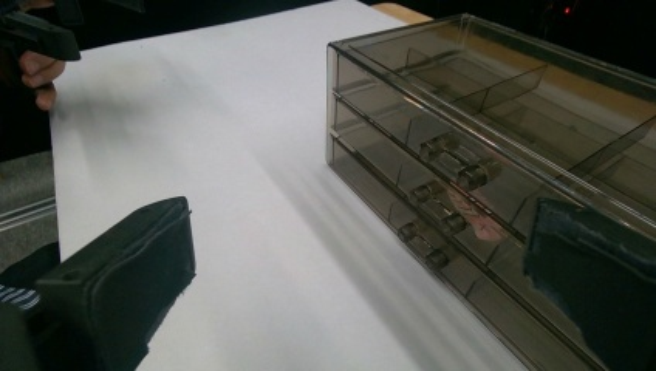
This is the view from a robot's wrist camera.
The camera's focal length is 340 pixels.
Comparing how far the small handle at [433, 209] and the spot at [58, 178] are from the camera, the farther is the spot at [58, 178].
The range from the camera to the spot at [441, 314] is 0.197 metres.
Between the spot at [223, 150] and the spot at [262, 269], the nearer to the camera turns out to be the spot at [262, 269].
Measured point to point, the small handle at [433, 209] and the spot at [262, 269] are 0.114 metres apart.
